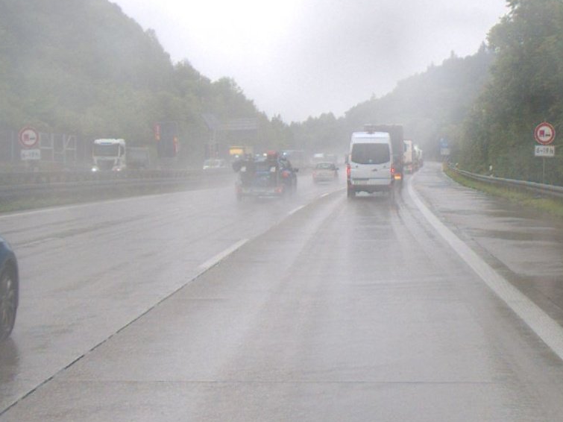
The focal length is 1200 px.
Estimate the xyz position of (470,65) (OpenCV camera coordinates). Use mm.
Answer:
(7001, -5112, 43902)

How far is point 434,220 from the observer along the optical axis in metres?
44.8

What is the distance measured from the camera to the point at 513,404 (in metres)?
7.46

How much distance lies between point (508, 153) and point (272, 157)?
8736mm

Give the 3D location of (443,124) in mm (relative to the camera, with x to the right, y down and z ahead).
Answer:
(5997, -3065, 44258)

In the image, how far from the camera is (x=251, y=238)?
23.2 meters

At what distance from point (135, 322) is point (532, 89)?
3439 centimetres

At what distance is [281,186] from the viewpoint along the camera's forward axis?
43357 mm

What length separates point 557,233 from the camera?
1725 inches

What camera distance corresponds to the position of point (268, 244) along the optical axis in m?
21.3

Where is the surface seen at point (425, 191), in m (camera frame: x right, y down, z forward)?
(5.36, -0.68, 44.52)

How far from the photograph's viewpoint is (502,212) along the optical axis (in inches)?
1738

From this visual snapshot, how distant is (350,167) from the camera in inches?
1908

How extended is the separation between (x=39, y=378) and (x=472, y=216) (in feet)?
120

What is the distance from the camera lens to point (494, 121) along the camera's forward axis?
4395 cm

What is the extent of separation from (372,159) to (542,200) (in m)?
10.2
